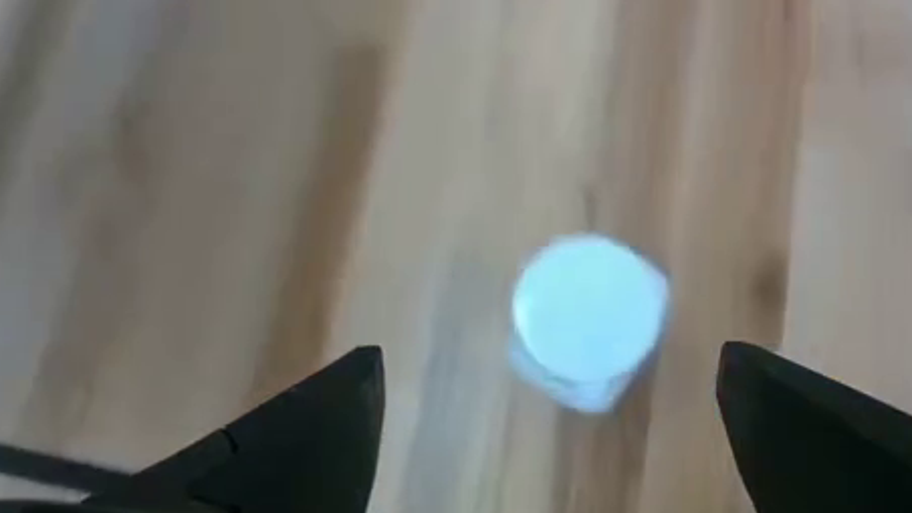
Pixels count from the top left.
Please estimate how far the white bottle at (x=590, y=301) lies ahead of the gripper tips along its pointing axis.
Approx. 6.1 cm.

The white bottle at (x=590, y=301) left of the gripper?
No.

